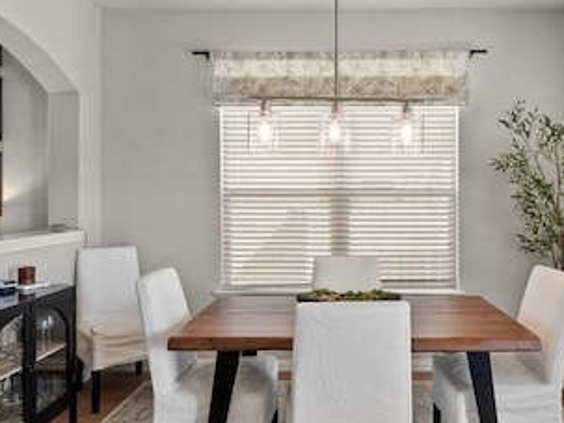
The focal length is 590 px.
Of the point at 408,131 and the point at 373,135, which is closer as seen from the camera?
the point at 408,131

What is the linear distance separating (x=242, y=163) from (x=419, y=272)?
154 cm

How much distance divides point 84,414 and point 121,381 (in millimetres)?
652

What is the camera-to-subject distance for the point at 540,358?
2.57 meters

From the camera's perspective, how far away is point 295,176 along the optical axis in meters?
4.34

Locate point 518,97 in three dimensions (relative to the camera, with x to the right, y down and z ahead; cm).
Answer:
(173, -82, 421)

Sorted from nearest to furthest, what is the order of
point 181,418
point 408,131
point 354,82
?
point 181,418, point 408,131, point 354,82

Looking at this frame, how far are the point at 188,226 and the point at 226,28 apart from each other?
1.47 meters

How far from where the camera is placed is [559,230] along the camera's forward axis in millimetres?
3873

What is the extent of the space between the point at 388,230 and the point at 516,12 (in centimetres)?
183

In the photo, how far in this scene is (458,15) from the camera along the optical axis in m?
4.24

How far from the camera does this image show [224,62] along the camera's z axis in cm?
429

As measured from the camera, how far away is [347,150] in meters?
4.31

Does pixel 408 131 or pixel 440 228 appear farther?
pixel 440 228

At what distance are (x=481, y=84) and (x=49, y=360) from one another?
3363 millimetres

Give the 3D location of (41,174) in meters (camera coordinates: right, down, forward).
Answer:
(-1.66, -0.25, 4.20)

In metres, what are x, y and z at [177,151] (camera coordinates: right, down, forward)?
(-0.76, -0.43, 4.41)

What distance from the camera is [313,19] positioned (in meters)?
4.30

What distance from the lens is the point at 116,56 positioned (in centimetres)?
446

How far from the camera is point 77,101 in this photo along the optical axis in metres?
4.12

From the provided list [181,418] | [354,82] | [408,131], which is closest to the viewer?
[181,418]

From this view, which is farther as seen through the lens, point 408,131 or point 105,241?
point 105,241

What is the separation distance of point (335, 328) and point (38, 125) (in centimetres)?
312
